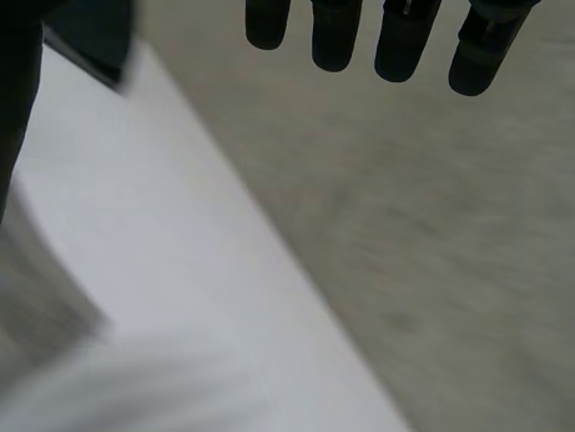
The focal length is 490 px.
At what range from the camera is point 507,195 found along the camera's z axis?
0.600 metres

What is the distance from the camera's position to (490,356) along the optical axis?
582mm

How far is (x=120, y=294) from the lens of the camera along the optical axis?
1.139ft

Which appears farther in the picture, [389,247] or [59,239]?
[389,247]

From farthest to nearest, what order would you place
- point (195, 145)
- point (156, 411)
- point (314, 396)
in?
point (195, 145)
point (314, 396)
point (156, 411)

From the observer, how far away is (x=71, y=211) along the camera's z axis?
371mm

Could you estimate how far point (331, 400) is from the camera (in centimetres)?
48.9

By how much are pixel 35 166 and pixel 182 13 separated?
601 mm

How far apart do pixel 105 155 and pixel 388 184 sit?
1.200 ft

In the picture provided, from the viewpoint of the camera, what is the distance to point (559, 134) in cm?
58.4

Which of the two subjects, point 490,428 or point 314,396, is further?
point 490,428

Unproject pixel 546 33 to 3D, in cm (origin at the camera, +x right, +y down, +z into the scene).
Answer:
(29.8, -21.0, 60.5)

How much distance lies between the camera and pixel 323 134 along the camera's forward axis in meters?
0.720

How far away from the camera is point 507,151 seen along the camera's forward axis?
0.607 metres

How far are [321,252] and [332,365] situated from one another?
0.609ft

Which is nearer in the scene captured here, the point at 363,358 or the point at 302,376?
the point at 302,376

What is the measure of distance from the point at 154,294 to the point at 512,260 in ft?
1.371

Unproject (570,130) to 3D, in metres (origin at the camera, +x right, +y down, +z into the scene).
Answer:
(0.314, -0.094, 0.580)

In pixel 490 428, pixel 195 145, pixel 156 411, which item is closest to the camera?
pixel 156 411

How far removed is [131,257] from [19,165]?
0.363 feet

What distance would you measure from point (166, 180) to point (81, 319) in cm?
26.5

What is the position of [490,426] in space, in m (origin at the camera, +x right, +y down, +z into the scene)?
(0.233, 0.242, 0.570)

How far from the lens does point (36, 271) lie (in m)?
0.301
